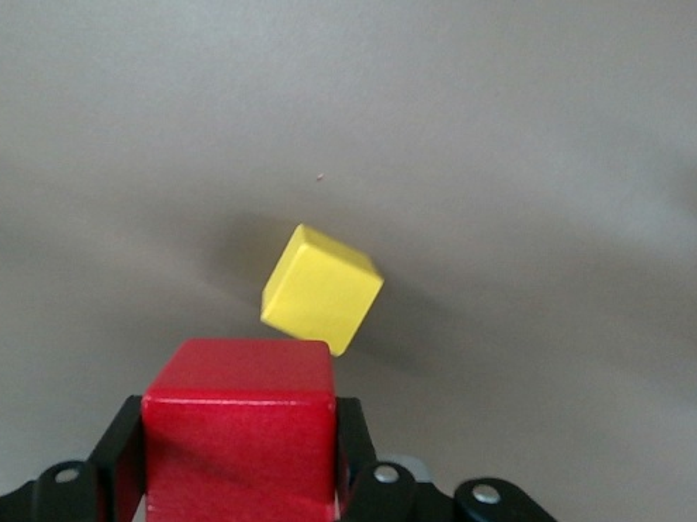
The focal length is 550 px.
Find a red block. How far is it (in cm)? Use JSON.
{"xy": [240, 445], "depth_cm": 13.6}
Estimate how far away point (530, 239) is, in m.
0.335
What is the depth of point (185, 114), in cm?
31.7
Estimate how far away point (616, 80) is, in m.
0.315
